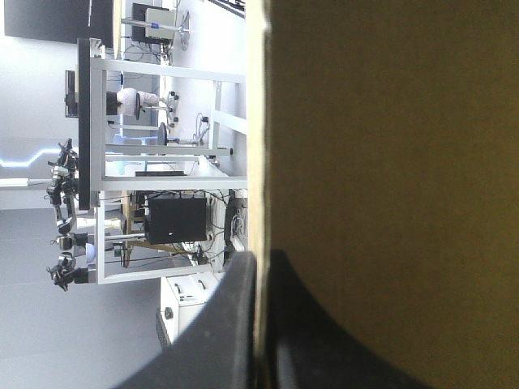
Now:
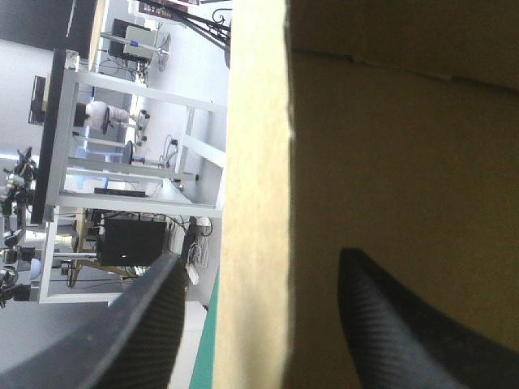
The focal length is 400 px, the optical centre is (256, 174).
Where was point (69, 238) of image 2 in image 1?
[117, 222]
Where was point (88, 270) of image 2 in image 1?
[139, 249]
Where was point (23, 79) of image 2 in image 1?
[55, 75]
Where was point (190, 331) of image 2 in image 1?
hidden
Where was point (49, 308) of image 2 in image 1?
[107, 288]
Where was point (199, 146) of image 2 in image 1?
[230, 120]
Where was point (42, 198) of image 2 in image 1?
[86, 184]
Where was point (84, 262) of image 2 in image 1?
[135, 242]
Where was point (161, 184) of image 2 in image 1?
[198, 161]
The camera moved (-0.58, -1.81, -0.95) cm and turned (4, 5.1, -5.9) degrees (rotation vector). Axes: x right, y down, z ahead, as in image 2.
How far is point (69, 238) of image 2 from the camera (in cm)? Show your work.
Same point in image 1: (117, 222)
Lens distortion: small
Corrected for the turn = (117, 222) rotated by (-4, -5.1, 5.9) degrees = (68, 236)
Disparity in y = 236 - 238 = -2 px, too small to triangulate
Depth ≈ 334.1 cm
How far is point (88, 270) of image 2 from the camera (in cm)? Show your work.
Same point in image 1: (139, 249)
Lens distortion: small
Corrected for the turn = (139, 249) rotated by (-4, -5.1, 5.9) degrees = (88, 266)
Disparity in y = 266 - 270 = -4 px, too small to triangulate
Depth ≈ 324.4 cm
